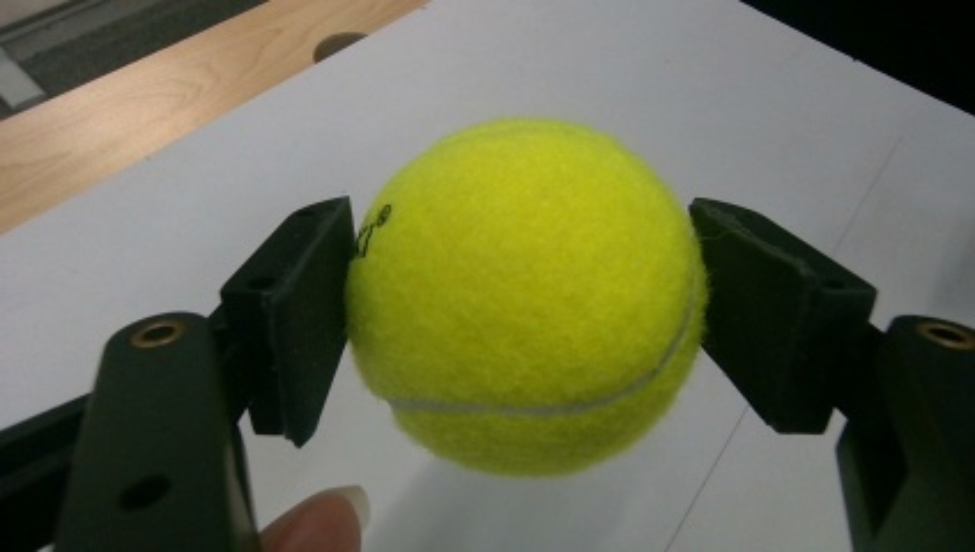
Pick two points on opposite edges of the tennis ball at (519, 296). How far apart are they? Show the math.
True size ≈ 7.0 cm
Edge pixels: (348, 296), (707, 296)
Apparent size = 707 − 348 = 359 px
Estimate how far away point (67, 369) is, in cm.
19.6
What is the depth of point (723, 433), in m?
0.210
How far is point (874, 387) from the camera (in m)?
0.072
